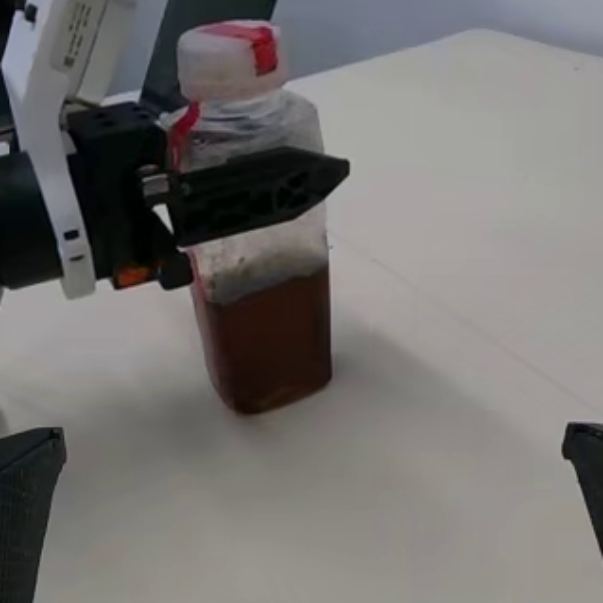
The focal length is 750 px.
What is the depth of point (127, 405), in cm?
36.2
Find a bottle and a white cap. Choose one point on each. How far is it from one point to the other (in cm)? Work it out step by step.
Bottle: pixel (261, 286), depth ≈ 30.0 cm
White cap: pixel (233, 59), depth ≈ 25.0 cm
Difference in the image plane ≈ 7.1 cm
Depth difference = 30.0 - 25.0 = 5.0 cm
Straight-line distance = sqrt(difference in the image plane^2 + depth difference^2) = sqrt(7.1^2 + 5.0^2) = 8.7 cm
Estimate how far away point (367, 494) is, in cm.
29.8
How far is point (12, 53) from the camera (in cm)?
24.5
